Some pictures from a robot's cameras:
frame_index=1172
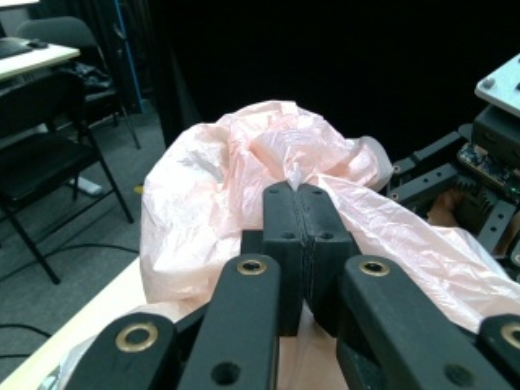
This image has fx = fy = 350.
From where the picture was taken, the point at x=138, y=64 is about 93 inches away.
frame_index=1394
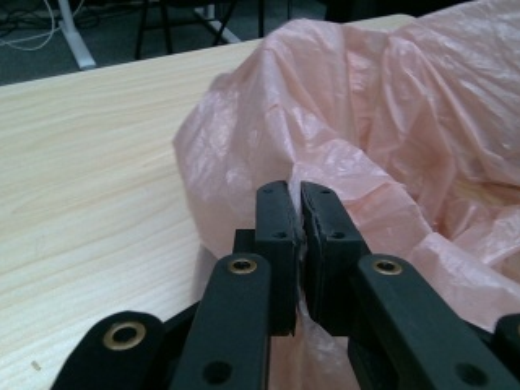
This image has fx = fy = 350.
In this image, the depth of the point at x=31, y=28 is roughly 68 inches.
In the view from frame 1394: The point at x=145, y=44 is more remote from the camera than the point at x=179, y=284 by 60 inches.
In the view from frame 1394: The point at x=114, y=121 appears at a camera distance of 13 inches.
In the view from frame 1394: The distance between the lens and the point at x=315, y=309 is 3 inches.
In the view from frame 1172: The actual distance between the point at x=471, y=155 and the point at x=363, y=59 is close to 41 inches.
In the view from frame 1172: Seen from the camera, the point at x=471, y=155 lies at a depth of 8 inches.
